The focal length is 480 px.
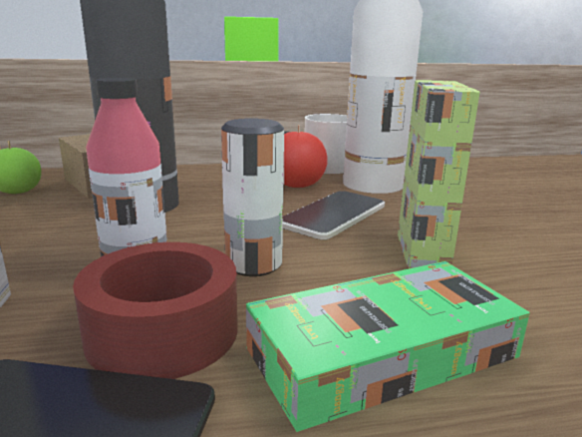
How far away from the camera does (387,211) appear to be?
1.986 ft

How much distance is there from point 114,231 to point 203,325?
0.137 meters

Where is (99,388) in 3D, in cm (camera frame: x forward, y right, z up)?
(28.6, -11.3, -10.0)

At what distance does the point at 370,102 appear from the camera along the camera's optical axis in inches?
24.86

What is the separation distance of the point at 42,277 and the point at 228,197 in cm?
18.1

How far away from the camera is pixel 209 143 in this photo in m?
1.088

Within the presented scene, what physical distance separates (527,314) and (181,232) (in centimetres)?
34.7

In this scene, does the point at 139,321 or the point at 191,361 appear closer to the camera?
the point at 139,321

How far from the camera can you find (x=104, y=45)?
0.501m

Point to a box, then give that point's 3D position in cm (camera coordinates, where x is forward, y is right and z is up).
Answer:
[379,339], at (28.9, 5.3, -7.2)

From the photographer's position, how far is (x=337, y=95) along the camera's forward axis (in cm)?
110.1

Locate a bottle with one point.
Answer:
(125, 171)

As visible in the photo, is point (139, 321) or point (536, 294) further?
point (536, 294)

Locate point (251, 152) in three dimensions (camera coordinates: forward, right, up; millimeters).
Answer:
(392, -32, 53)

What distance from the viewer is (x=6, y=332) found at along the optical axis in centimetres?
35.0

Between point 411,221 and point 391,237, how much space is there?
0.074 metres

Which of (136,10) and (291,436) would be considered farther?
(136,10)

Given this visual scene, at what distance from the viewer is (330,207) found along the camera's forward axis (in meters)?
0.590

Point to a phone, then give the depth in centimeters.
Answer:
(331, 215), 56.5 centimeters

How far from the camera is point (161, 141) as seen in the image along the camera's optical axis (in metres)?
0.555
